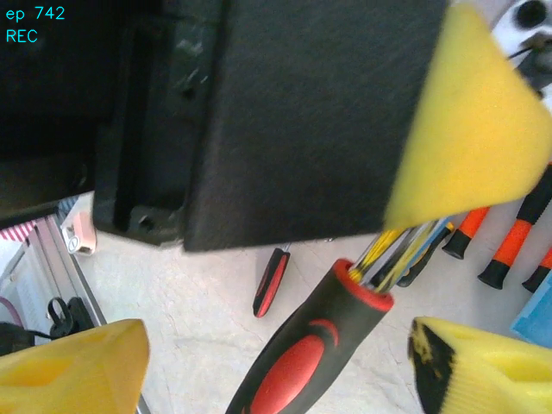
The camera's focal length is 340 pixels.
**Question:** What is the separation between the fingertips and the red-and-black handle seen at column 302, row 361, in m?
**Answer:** 0.012

